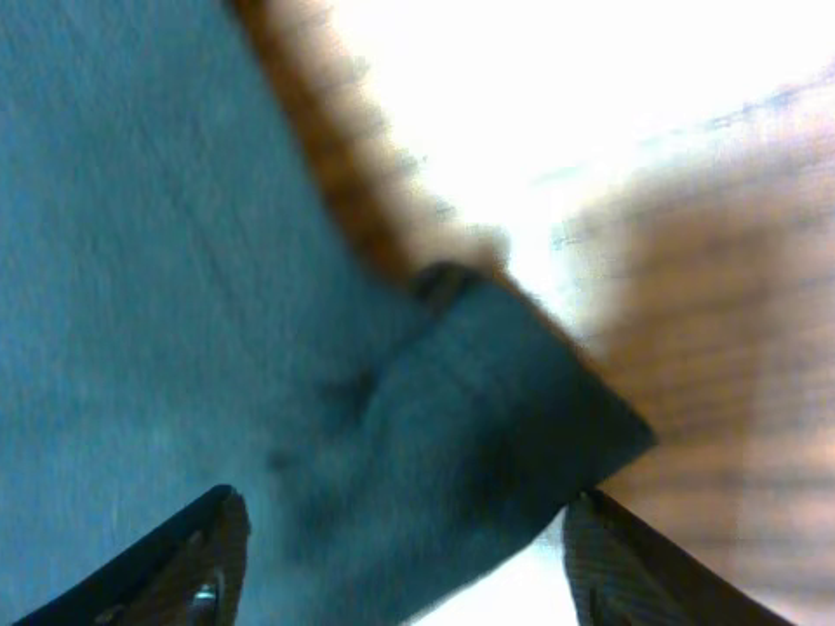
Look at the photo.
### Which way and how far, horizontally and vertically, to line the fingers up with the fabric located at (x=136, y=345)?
Left: 0.055 m and up: 0.017 m.

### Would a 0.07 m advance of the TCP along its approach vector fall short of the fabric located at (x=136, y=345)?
No.

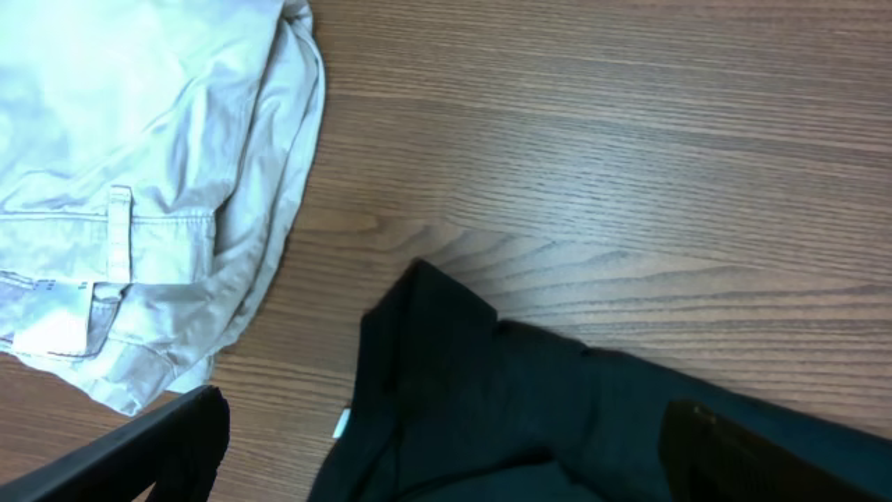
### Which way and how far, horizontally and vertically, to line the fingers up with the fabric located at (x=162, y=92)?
Left: 0.164 m and up: 0.041 m.

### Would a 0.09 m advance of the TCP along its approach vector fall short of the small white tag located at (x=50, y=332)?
Yes.

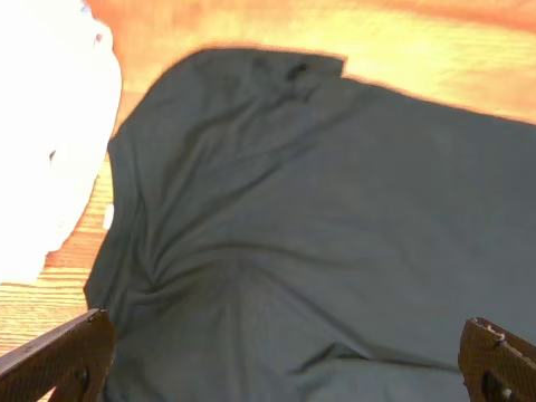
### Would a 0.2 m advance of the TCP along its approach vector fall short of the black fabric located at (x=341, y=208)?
Yes.

